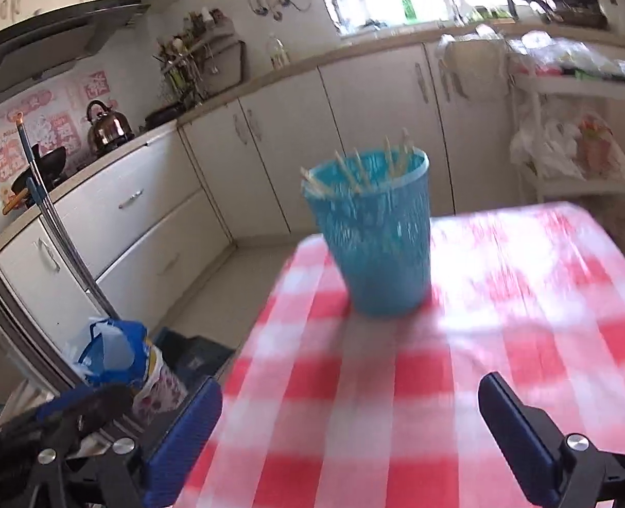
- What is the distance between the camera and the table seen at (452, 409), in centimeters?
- approx. 22.4 centimeters
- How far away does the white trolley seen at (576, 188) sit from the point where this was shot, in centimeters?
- approx. 61.8 centimeters
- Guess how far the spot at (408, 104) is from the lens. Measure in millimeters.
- approx. 955 millimeters
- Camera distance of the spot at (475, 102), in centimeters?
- approx. 84.5 centimeters
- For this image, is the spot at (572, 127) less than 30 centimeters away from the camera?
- no
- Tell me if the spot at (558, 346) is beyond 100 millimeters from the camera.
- yes
